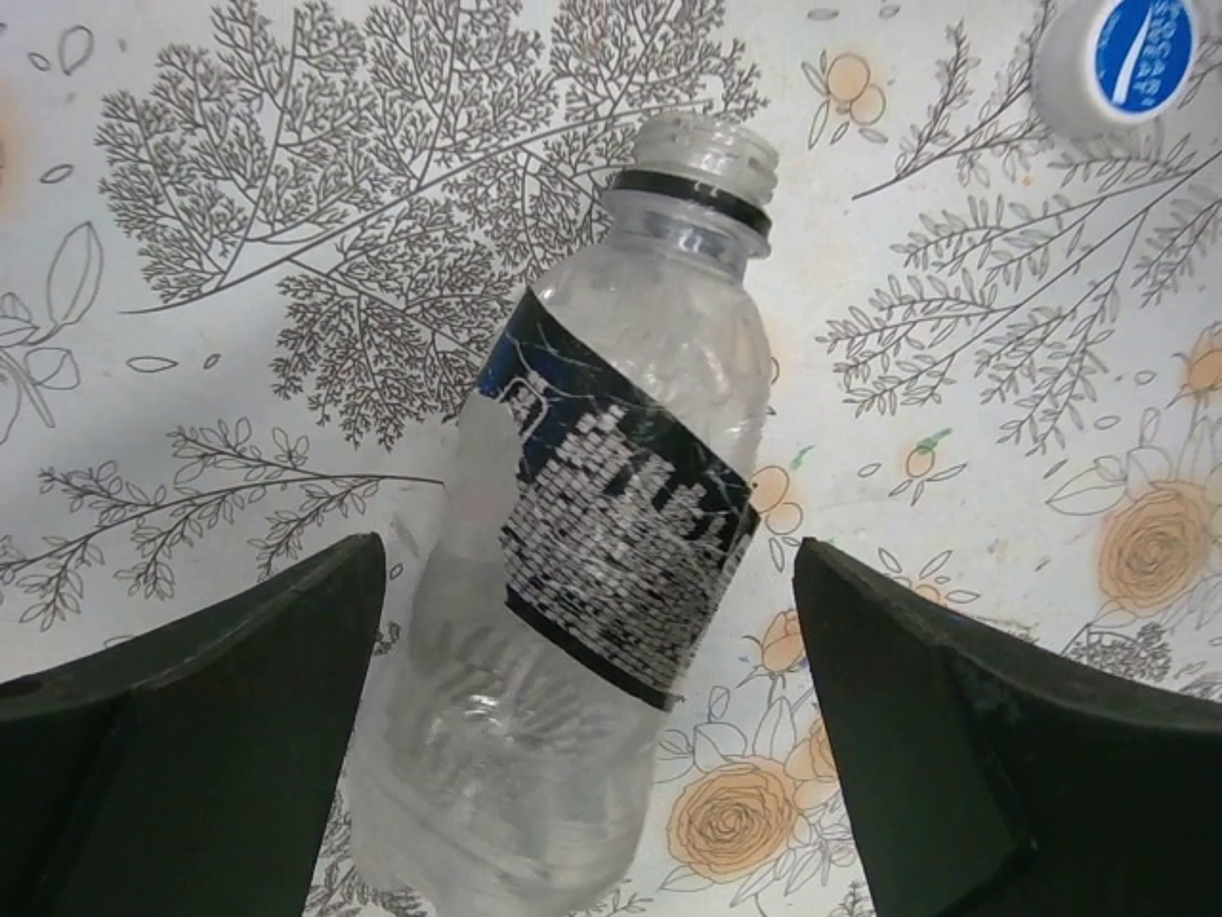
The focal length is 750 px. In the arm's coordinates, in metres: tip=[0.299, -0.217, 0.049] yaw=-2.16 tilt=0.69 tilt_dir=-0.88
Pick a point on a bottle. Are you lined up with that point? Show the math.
Bottle: pixel (600, 520)
Spot straight below the gripper: (589, 556)
Gap right in the picture ≈ -0.005 m
Gap up in the picture ≈ 0.016 m
Picture right, in the arm's axes = (cos(yaw), sin(yaw)) = (cos(-2.16), sin(-2.16)) = (-0.556, -0.831)
Picture up, in the arm's axes = (-sin(yaw), cos(yaw)) = (0.831, -0.556)
Move = gap right * picture right + gap up * picture up = -0.005 * (-0.556, -0.831) + 0.016 * (0.831, -0.556) = (0.016, -0.005) m
Target = tip + move = (0.299, -0.217) + (0.016, -0.005) = (0.315, -0.222) m
Length of the move = sqrt(0.016^2 + (-0.005)^2) = 0.017 m
Lined up (within 0.02 m)? 0.017 < 0.02, so yes
